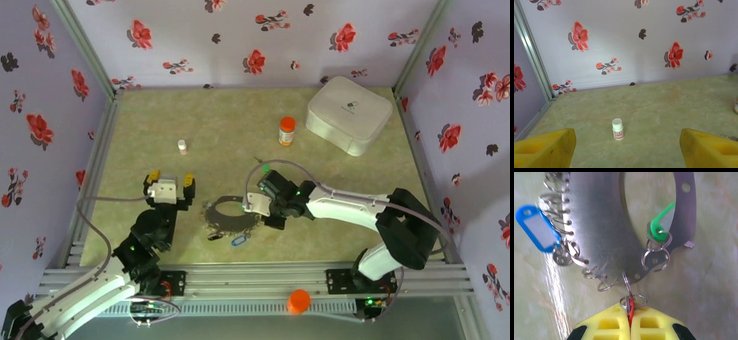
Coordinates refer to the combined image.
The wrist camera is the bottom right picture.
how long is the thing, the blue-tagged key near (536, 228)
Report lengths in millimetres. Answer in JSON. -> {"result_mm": 45}
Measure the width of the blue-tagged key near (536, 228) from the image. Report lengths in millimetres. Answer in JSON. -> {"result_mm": 23}
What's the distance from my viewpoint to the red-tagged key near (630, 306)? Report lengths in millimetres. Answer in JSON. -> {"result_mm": 81}
